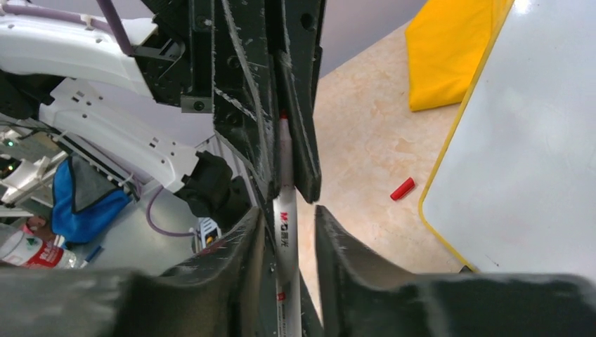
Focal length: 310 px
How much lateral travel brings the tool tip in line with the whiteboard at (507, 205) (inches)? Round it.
8 inches to the right
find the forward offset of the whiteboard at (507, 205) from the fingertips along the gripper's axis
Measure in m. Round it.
0.08 meters
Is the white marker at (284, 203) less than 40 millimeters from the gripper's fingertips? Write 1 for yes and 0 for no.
1
